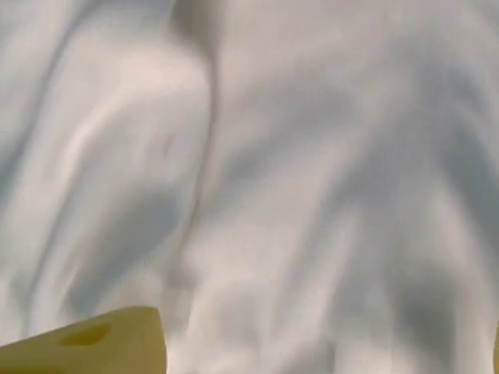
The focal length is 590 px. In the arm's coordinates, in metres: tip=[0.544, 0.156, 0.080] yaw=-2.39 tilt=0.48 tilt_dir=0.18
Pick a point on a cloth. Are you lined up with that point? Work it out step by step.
Cloth: pixel (303, 123)
Going straight down, the gripper lands at: (423, 210)
Offset right in the image ≈ -0.032 m
Offset up in the image ≈ 0.020 m
Image right, in the arm's axes = (cos(yaw), sin(yaw)) = (cos(-2.39), sin(-2.39)) = (-0.731, -0.683)
Image up, in the arm's axes = (-sin(yaw), cos(yaw)) = (0.683, -0.731)
Move = offset right × image right + offset up × image up = -0.032 × (-0.731, -0.683) + 0.020 × (0.683, -0.731) = (0.037, 0.007) m
New position = tip + move = (0.544, 0.156) + (0.037, 0.007) = (0.581, 0.163) m
Length of the move = √(0.037² + 0.007²) = 0.038 m
Lined up (within 0.02 m)? 0.038 ≥ 0.02, so no
